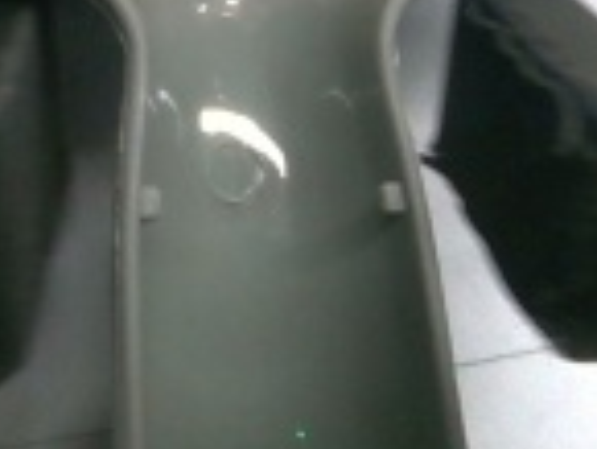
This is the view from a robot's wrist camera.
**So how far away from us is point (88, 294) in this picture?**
0.106 m

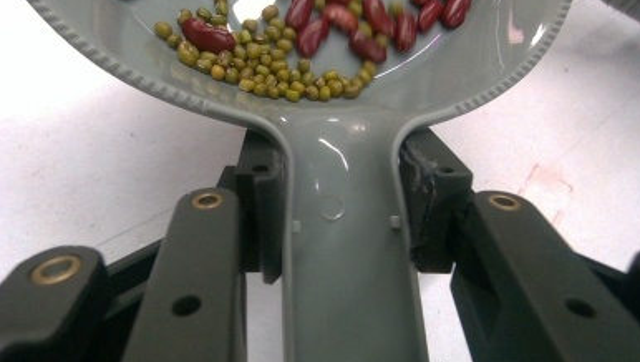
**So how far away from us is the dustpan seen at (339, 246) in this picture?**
0.093 m

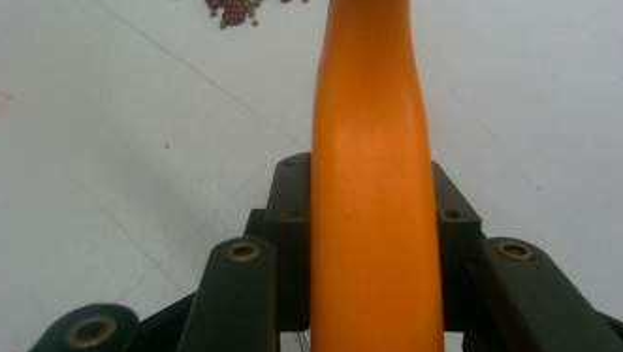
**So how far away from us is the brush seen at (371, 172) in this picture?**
0.076 m

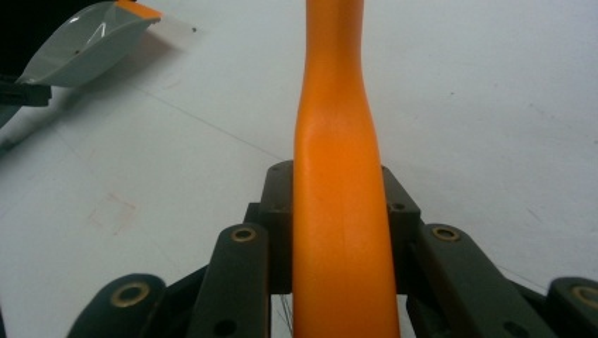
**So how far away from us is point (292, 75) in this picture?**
0.245 m

